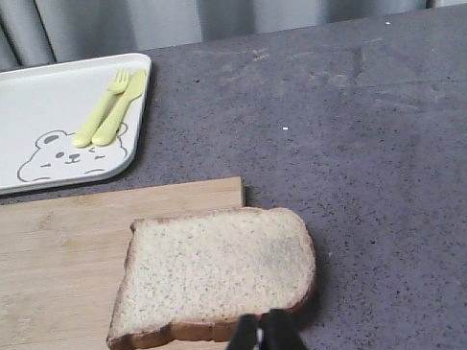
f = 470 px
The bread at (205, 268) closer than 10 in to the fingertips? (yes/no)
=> yes
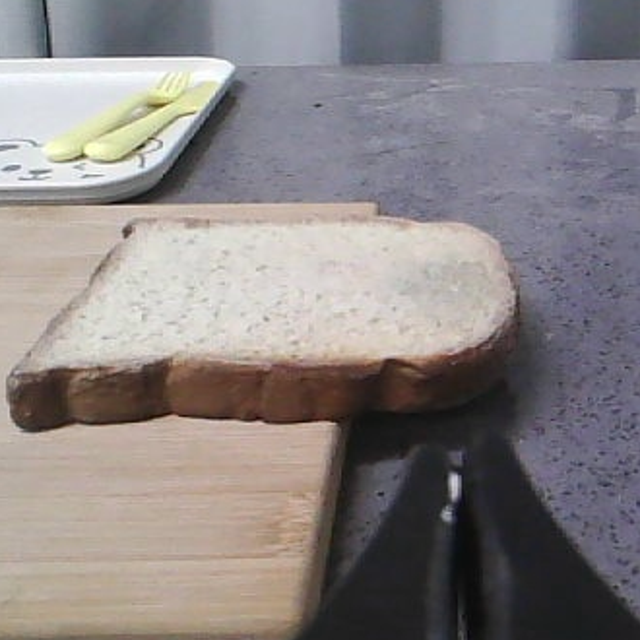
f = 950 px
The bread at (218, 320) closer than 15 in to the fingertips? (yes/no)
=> yes
